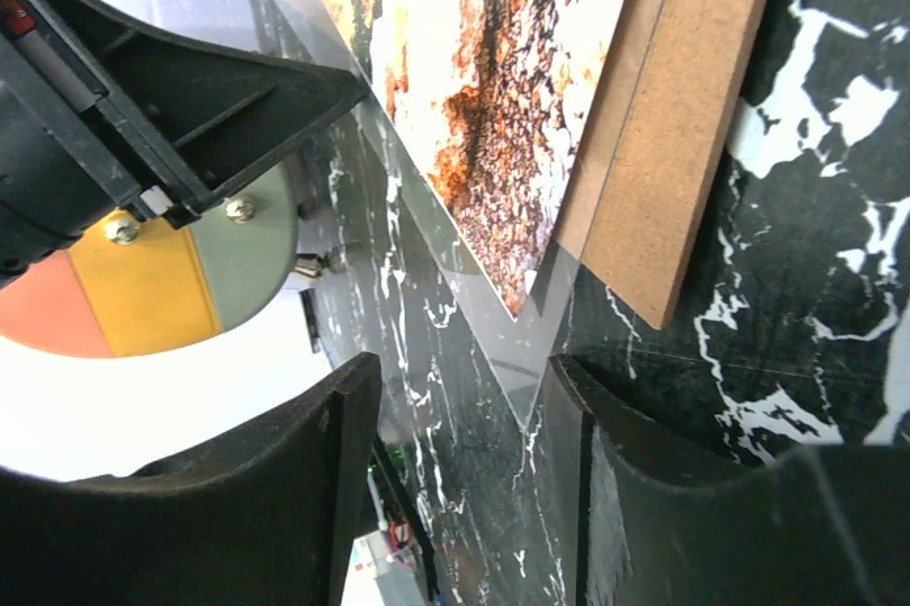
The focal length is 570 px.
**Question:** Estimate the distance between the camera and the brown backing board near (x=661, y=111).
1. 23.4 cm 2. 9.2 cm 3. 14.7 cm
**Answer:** 2

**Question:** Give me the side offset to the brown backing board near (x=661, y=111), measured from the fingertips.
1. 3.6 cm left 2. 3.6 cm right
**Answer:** 2

